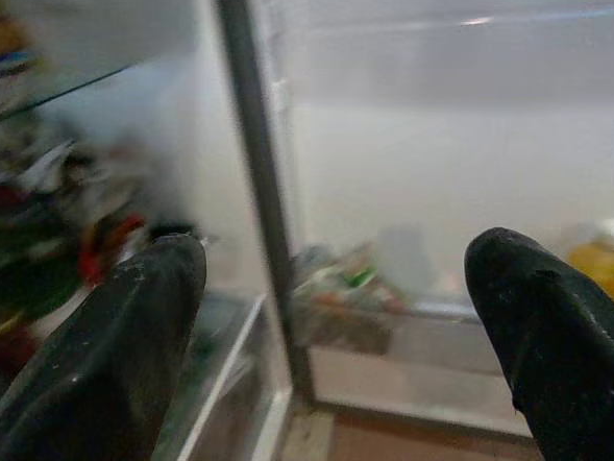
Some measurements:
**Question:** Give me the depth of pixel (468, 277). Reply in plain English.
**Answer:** Its depth is about 0.102m.

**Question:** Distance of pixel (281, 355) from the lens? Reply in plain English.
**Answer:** Close to 0.809m.

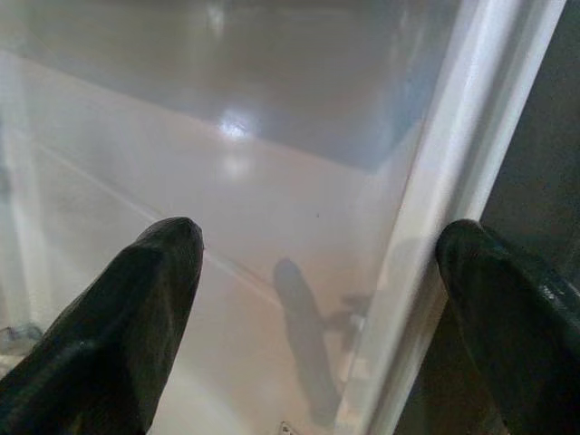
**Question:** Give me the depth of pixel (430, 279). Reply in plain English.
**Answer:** Its depth is about 0.105m.

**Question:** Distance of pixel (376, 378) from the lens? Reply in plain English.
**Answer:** Close to 0.127m.

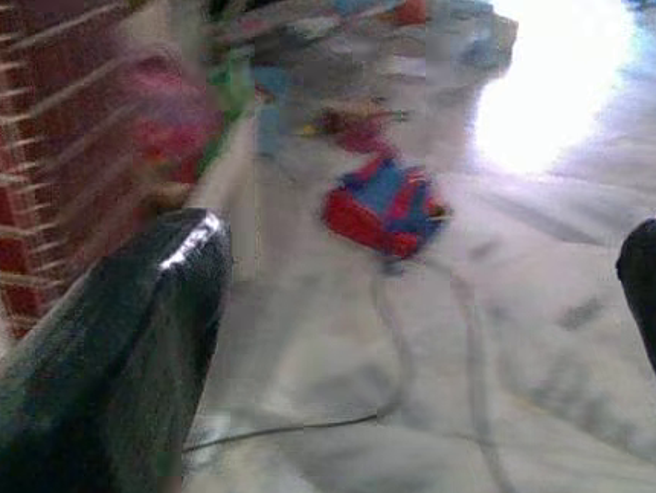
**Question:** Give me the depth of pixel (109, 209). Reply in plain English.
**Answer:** Its depth is about 0.616m.

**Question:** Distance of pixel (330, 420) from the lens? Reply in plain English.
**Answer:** Close to 1.031m.

